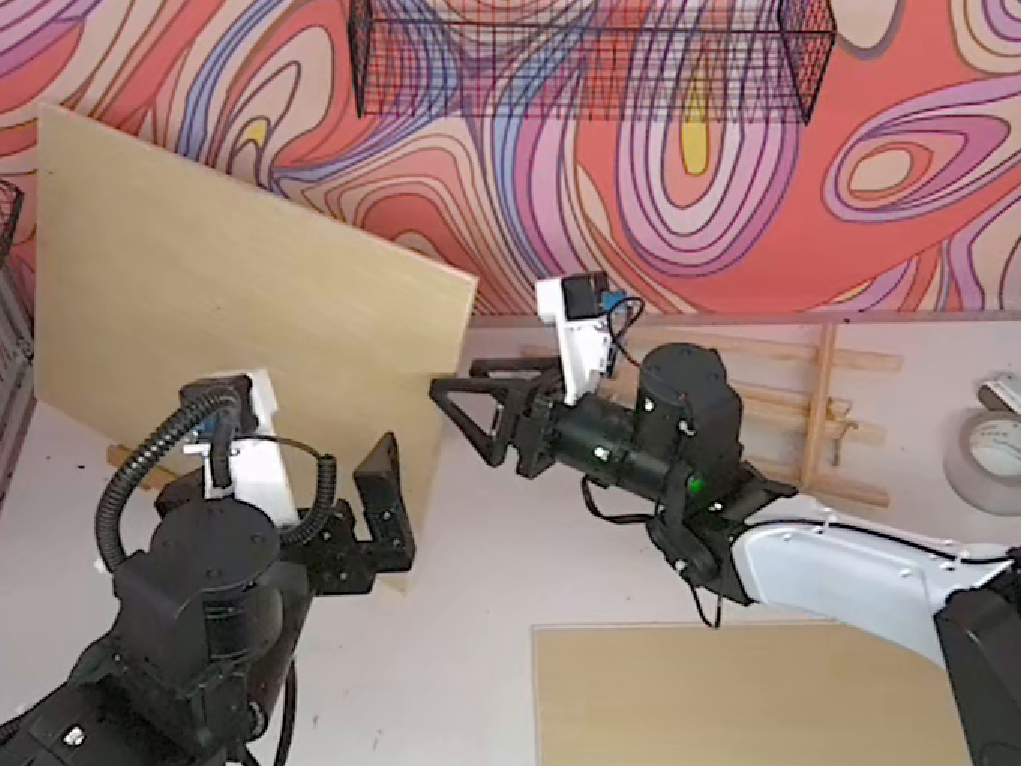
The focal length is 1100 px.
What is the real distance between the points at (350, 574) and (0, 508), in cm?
61.8
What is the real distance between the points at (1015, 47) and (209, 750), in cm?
94.9
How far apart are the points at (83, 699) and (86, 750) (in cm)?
3.6
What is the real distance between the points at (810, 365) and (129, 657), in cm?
83.8
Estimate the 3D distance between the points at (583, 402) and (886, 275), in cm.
59.4
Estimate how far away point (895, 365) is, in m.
1.172
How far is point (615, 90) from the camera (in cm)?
105.6
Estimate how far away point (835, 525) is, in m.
0.657
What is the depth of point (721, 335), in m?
1.219
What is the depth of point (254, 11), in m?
0.991
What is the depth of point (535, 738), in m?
0.921
